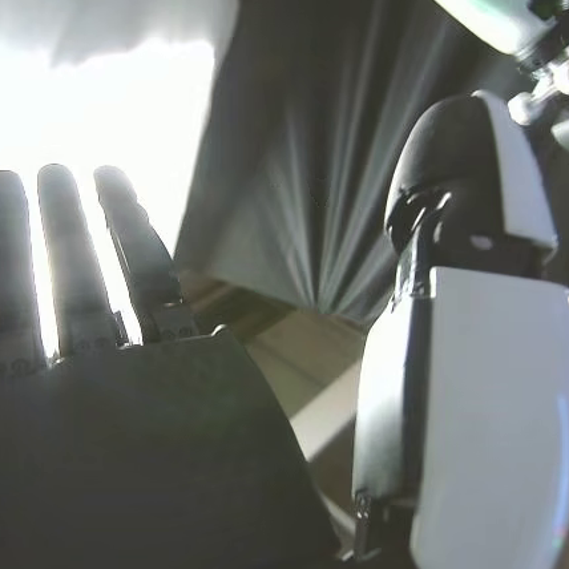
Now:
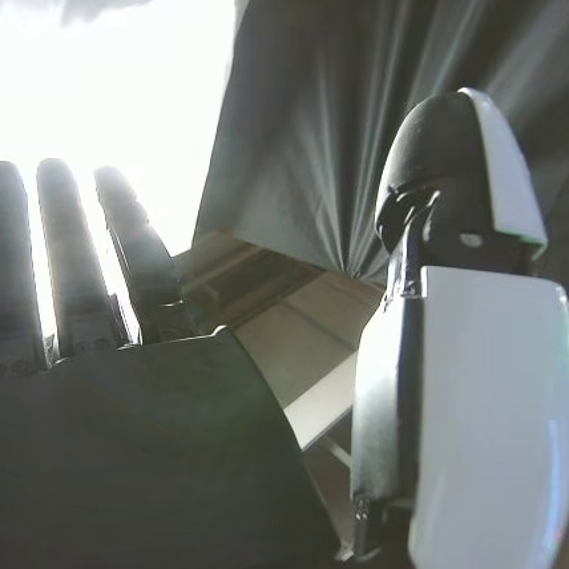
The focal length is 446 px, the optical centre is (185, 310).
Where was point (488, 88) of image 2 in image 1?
hidden
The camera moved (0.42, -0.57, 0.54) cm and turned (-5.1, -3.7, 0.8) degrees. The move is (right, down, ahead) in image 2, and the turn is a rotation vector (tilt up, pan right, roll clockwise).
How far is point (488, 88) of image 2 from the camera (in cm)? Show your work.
Same point in image 1: hidden, so can't triangulate
Depth ≈ 38.1 cm
